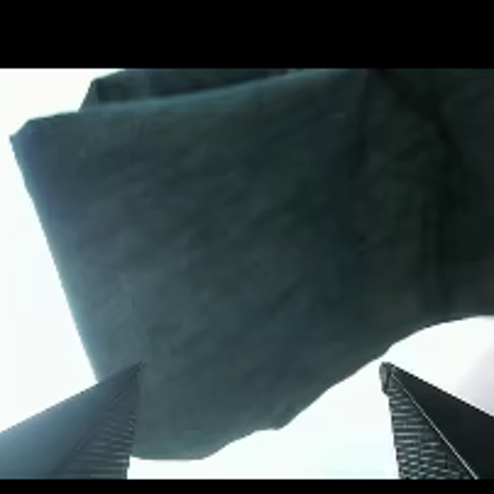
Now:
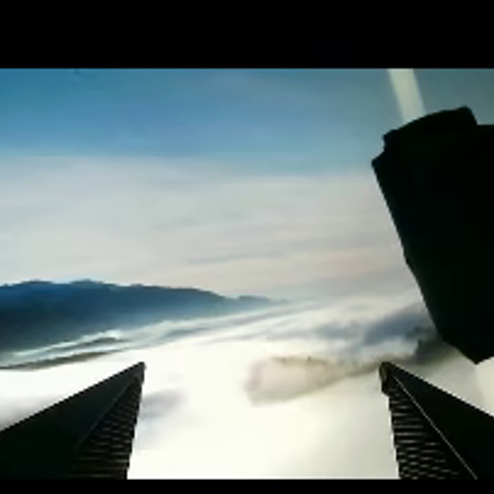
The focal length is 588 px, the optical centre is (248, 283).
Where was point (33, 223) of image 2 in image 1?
out of view
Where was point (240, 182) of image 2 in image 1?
out of view
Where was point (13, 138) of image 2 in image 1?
out of view
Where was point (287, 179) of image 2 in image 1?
out of view
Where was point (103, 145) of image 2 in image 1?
out of view
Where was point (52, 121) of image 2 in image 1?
out of view
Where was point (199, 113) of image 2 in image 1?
out of view
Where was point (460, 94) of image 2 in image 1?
out of view
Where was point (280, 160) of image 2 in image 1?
out of view
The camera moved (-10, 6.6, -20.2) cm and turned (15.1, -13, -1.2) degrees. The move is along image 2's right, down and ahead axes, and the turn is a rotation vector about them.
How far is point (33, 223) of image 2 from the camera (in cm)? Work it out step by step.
Match in image 1: out of view, so can't triangulate
Depth ≈ 46.5 cm
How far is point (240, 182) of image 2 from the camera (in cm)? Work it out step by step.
Match in image 1: out of view, so can't triangulate
Depth ≈ 53.2 cm
